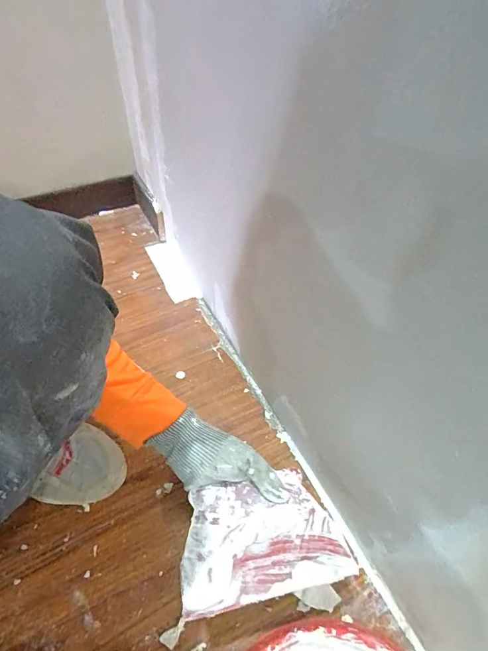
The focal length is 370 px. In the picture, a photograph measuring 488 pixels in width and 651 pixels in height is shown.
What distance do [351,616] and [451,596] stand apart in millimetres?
151

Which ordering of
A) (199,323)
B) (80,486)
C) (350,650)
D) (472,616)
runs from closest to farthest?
(472,616) < (350,650) < (80,486) < (199,323)

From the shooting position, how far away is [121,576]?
0.466 m

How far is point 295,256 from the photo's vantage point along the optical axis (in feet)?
1.349

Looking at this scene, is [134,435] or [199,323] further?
[199,323]

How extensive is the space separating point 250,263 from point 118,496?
14.86 inches

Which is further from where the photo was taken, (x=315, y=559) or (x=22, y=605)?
(x=22, y=605)

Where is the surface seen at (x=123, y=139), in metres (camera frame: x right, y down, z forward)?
(-0.276, -0.426, 0.856)

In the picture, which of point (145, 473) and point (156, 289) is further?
point (156, 289)

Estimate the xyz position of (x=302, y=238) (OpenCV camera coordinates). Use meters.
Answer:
(0.059, -0.087, 0.378)

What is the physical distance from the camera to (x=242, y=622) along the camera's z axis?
17.47 inches

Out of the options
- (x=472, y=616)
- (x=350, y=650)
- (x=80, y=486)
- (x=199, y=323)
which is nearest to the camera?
(x=472, y=616)

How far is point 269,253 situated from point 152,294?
1.215 ft

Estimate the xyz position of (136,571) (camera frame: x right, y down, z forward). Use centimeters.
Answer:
(-13.6, 30.9, 47.0)

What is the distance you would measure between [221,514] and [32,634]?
0.260 meters

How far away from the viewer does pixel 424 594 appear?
0.406 meters

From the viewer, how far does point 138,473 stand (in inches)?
21.23

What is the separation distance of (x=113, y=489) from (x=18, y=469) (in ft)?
1.237

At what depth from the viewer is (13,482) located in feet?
0.563

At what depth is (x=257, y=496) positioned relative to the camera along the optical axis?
0.436 metres

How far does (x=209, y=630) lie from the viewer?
435 mm

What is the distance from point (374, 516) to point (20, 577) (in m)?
0.438

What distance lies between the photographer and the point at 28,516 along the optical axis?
50.1cm
